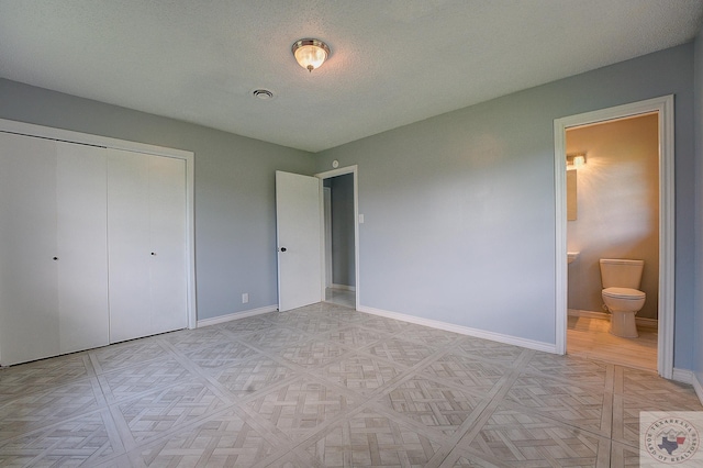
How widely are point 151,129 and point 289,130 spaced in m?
1.57

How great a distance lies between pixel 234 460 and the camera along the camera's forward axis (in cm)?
142

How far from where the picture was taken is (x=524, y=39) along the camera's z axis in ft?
6.64

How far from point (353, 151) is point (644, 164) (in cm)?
359

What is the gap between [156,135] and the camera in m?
3.26

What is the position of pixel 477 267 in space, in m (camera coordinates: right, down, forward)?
(1.38, 0.37, 3.11)

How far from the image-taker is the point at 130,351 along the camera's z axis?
285 centimetres

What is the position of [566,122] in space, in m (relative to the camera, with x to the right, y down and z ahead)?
(1.94, -1.01, 2.56)

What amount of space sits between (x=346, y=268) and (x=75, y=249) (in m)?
4.32

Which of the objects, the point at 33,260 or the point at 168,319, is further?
the point at 168,319

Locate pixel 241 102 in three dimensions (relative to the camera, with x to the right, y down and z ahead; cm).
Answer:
(-115, -137, 296)

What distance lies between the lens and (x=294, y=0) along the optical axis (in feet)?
5.44

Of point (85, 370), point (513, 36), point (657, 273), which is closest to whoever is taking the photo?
point (513, 36)

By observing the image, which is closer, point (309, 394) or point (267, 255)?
point (309, 394)

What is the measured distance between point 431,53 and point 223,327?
3.62 metres

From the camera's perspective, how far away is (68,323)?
2.75m

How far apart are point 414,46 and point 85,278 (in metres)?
3.70

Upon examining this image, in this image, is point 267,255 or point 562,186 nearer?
point 562,186

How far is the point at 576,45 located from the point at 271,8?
2.19 metres

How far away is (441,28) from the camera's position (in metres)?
1.90

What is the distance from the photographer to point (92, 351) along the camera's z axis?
2842mm

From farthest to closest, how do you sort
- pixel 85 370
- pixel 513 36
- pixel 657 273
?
1. pixel 657 273
2. pixel 85 370
3. pixel 513 36

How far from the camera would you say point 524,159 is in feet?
9.12
